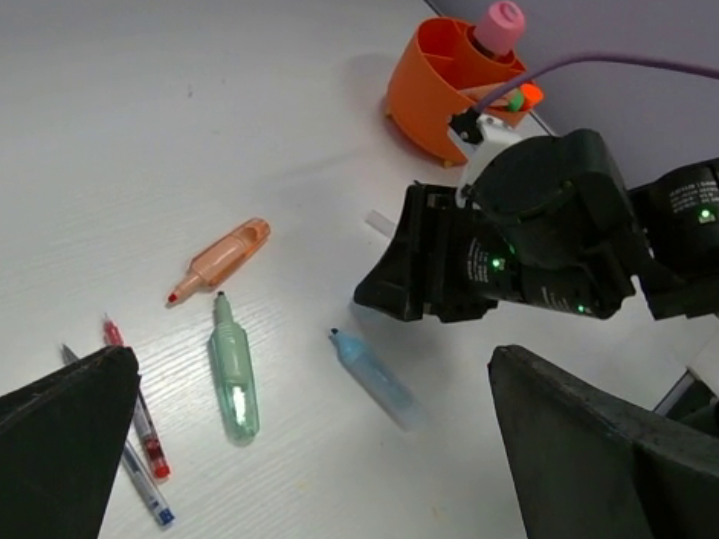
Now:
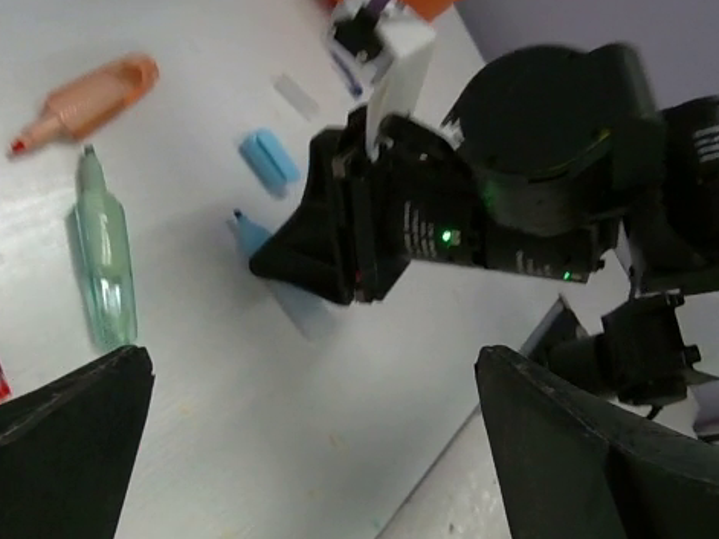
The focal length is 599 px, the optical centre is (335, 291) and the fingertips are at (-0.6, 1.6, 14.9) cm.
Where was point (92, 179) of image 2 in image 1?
[223, 314]
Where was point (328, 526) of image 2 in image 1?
out of view
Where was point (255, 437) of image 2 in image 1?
[362, 509]
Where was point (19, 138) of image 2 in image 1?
[173, 292]
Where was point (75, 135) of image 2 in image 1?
[211, 284]
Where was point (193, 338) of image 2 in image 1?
[304, 428]
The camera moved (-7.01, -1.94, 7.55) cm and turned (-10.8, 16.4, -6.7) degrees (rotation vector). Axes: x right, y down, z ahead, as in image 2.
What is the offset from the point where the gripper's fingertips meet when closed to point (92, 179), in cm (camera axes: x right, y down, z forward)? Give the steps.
Match in image 1: (223, 314)
Lens distortion: small
With the camera's turn undone = (223, 314) rotated by (10.8, -16.4, 6.7) degrees = (32, 170)
Shift in x = 32 - 92 = -60 px
Pixels from centre = 32 - 335 = -303 px
Depth = (focal length * move right - pixels from centre * move ahead) / shift = (599 * (-7.01) - (-303) * 7.55) / (-60) = (-4198.99 - (-2287.65)) / (-60) = -1911.34 / (-60) = 31.9 cm
Right of the camera = (x - centre x) * depth / focal length = (92 - 335) * 31.9 / 599 = -12.9 cm
Down from the camera = (y - centre y) * depth / focal length = (179 - 291) * 31.9 / 599 = -6.0 cm
From the fingertips = (right, down, depth) - fingertips = (-12.9, -6.0, 31.9) - (-0.6, 1.6, 14.9) = (-12.3, -7.6, 17.0) cm
Between the fingers? no
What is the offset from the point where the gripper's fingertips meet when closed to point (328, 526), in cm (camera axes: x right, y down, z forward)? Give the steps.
Match in image 1: out of view, so can't triangulate
Depth by eye: about 36.8 cm
Right of the camera = (x - centre x) * depth / focal length = (328 - 335) * 36.8 / 599 = -0.4 cm
Down from the camera = (y - centre y) * depth / focal length = (526 - 291) * 36.8 / 599 = 14.4 cm
From the fingertips = (right, down, depth) - fingertips = (-0.4, 14.4, 36.8) - (-0.6, 1.6, 14.9) = (0.2, 12.8, 21.9) cm
Between the fingers? no
